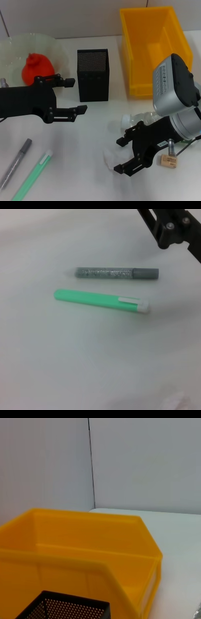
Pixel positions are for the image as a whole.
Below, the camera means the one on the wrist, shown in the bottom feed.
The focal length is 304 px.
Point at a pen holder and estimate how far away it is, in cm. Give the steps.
Position in the image: (62, 613)
Edge pixels: (25, 608), (110, 608)
Apparent size = 110 − 25 = 85 px
Actual size ≈ 7.6 cm
Distance = focal length × actual size ÷ apparent size = 304 × 7.6 ÷ 85 = 27.2 cm
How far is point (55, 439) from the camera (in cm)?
64.2
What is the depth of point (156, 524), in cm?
72.6
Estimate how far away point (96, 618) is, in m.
0.285
